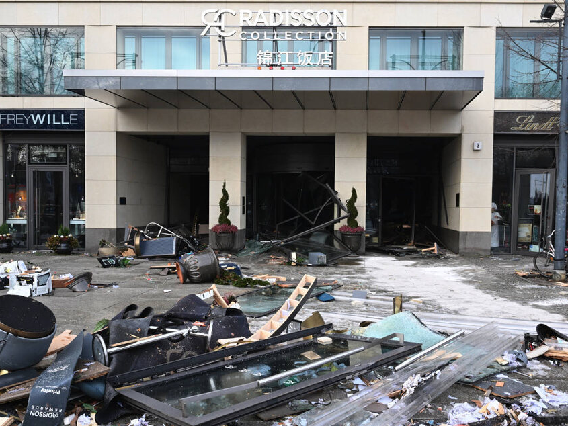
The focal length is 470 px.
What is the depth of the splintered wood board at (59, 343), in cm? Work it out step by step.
Edge pixels: (45, 355), (72, 332)
True span: about 37.9 cm
Span in pixels = sqrt((72 - 45)^2 + (355 - 332)^2) = 35 px
Depth = focal length * true span / span in pixels = 470 * 37.9 / 35 = 508.9 cm
